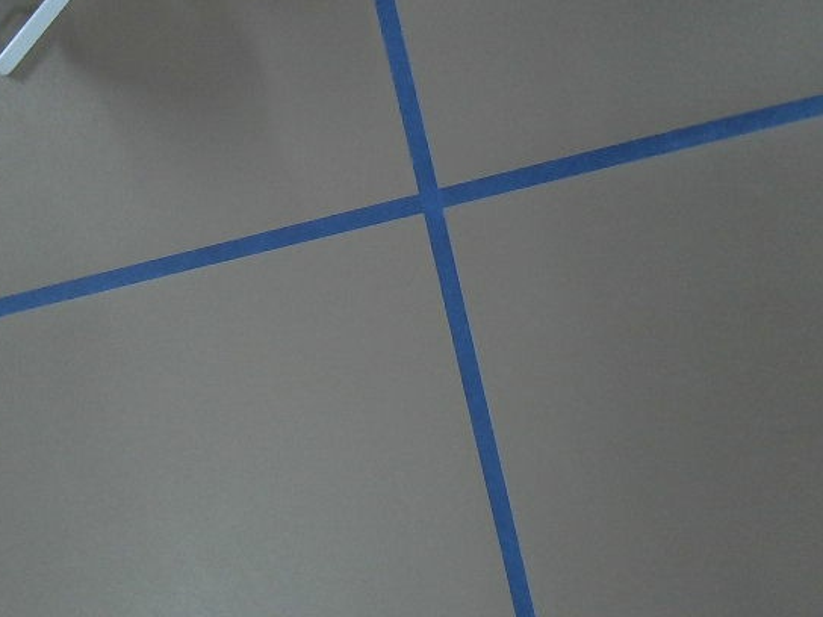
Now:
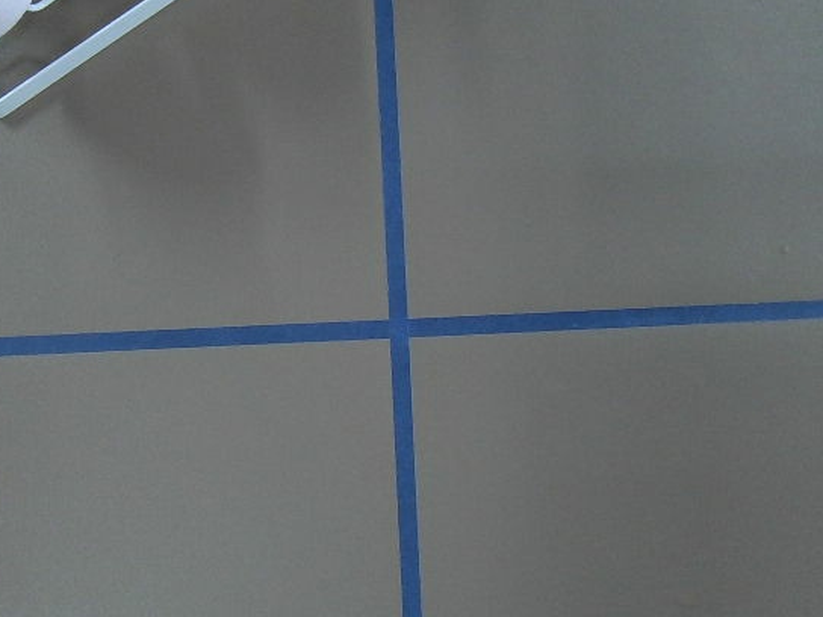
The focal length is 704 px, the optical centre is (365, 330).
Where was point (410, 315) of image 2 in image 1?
[440, 184]
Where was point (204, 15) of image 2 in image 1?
out of view
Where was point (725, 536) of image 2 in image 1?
[815, 352]
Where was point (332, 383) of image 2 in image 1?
[373, 269]
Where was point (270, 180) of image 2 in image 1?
[272, 76]
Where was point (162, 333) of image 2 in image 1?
[201, 252]
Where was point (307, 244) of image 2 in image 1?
[322, 133]
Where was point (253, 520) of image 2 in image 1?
[323, 416]
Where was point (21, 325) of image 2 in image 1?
[71, 270]
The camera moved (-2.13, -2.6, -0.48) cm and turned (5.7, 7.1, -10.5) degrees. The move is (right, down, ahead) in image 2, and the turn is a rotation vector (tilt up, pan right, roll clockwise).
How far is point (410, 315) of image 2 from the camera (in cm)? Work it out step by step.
In image 1: (440, 184)
Lens distortion: small
Without the rotation = (440, 184) rotated by (-5.7, -7.1, 10.5) degrees = (371, 264)
Parallax in y = 264 − 315 = -51 px
Pixels from centre = 264 − 330 = -66 px
Depth = (focal length × move down − pixels from centre × move ahead) ÷ parallax = (704 × (-2.6) − (-66) × (-0.48)) ÷ (-51) = (-1830.4 − 31.68) ÷ (-51) = -1862.08 ÷ (-51) = 36.5 cm
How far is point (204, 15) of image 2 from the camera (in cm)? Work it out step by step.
In image 1: out of view, so can't triangulate
Estimated depth ≈ 37.2 cm
